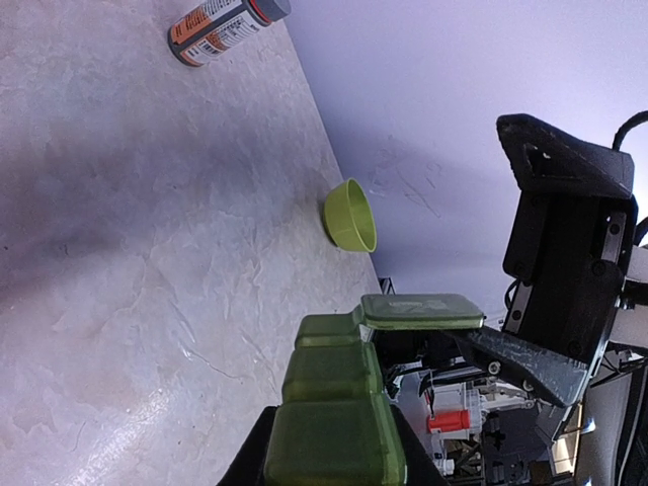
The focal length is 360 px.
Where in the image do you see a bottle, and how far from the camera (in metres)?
(225, 20), 0.256 metres

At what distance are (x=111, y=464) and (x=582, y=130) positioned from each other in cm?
82.8

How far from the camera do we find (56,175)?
0.16 metres

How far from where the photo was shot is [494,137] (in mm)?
626

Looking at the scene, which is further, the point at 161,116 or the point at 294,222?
the point at 294,222

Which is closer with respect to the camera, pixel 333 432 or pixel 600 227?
pixel 333 432

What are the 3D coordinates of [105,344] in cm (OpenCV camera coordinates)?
(-12.4, 5.7, 17.0)

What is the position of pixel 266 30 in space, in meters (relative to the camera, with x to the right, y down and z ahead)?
(-0.094, -0.343, 0.502)

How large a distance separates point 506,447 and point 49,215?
4.65 meters

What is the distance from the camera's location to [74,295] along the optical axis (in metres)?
0.16

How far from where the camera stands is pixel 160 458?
17.6 cm

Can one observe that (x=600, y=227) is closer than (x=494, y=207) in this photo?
Yes

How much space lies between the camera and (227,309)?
0.28 meters

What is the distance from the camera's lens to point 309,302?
415 millimetres

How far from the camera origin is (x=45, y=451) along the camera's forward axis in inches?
4.48

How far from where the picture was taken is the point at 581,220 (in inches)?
5.94

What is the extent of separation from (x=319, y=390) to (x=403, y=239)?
70.5 centimetres

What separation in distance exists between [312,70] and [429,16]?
26.3 centimetres
